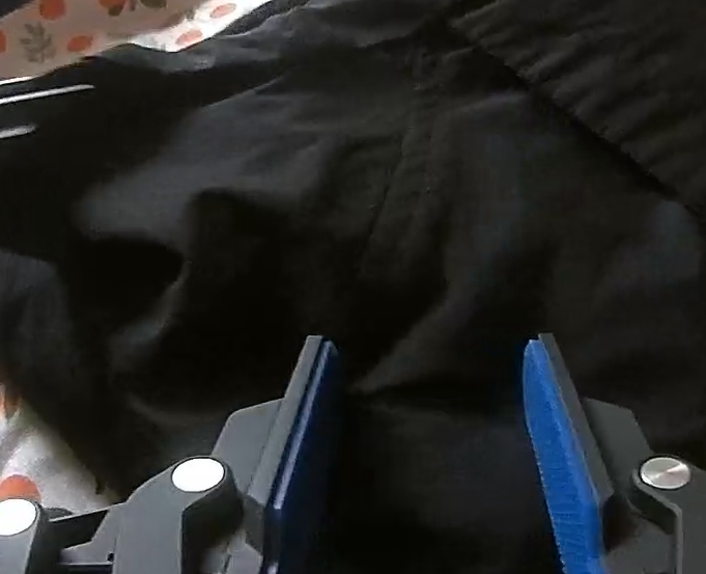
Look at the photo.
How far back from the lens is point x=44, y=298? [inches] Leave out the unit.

7.1

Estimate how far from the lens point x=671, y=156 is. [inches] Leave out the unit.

6.2

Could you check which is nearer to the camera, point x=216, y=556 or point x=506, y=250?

point x=216, y=556

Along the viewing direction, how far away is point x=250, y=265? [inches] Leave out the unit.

6.1

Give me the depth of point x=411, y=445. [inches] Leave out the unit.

5.6

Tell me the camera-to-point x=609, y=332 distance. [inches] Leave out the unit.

5.6

